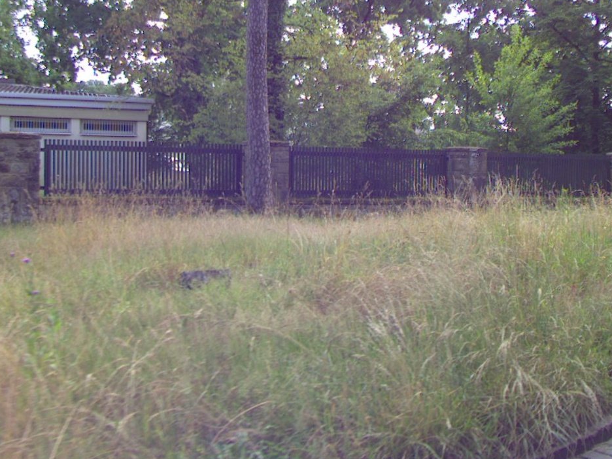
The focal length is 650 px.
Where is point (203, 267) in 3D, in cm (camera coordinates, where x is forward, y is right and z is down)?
(638, -102, 36)

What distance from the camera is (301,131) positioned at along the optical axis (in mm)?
19204

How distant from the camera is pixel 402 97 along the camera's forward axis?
20.3 m

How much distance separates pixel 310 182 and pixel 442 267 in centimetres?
1435

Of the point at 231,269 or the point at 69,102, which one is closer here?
the point at 231,269

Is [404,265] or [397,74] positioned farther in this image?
[397,74]

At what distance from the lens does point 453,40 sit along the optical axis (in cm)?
3852

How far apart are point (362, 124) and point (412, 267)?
13.5 m

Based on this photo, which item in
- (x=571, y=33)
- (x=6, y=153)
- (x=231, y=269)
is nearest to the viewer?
(x=231, y=269)

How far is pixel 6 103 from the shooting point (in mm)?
21980

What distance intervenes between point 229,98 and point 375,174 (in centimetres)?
535

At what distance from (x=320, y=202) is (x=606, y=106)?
20.0 meters

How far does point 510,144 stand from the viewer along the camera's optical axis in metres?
23.7

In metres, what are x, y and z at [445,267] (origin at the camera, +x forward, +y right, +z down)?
(6.27, 1.31, 0.33)

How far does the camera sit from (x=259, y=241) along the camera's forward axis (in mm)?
8306

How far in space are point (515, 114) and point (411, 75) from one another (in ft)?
21.5

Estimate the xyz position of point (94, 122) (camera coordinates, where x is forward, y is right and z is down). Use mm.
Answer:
(23365, -7829, -3796)

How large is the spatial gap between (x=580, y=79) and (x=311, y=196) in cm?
2026

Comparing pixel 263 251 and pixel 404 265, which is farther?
pixel 263 251

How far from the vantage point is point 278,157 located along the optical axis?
54.3ft

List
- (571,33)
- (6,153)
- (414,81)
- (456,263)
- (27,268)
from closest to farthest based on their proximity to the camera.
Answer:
(456,263) < (27,268) < (6,153) < (414,81) < (571,33)

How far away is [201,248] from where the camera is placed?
763cm

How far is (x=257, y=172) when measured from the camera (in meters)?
15.4
